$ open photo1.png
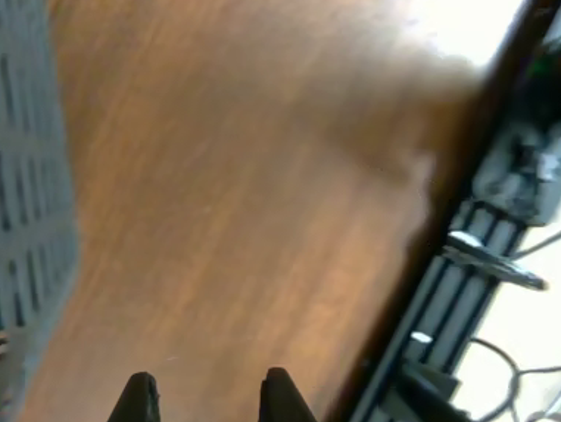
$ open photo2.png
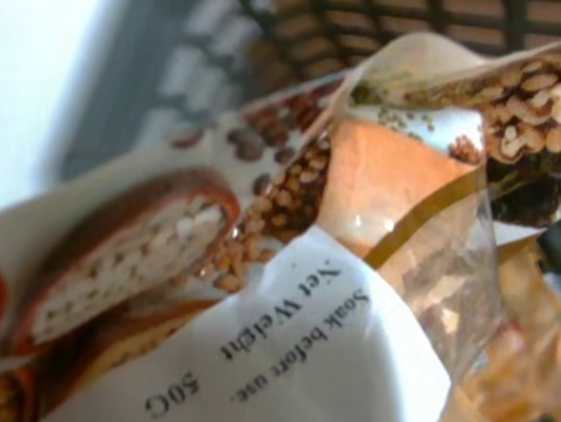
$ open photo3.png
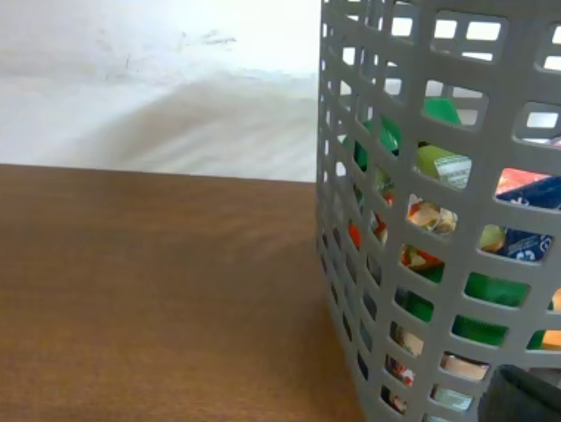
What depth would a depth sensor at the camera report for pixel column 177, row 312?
381mm
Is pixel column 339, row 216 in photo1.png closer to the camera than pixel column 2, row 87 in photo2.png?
No
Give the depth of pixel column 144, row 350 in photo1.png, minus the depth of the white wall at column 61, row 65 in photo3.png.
-207mm
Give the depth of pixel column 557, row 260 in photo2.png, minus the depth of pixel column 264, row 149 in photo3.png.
-282mm
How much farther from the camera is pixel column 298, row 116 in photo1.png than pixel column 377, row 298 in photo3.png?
109mm
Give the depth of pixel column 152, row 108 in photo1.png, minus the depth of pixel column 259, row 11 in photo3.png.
-206mm
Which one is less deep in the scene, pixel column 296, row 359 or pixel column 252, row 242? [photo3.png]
Pixel column 296, row 359
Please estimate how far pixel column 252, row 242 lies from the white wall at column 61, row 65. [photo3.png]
319mm
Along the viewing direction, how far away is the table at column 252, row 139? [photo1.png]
351mm
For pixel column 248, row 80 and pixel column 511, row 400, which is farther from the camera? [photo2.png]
Pixel column 248, row 80
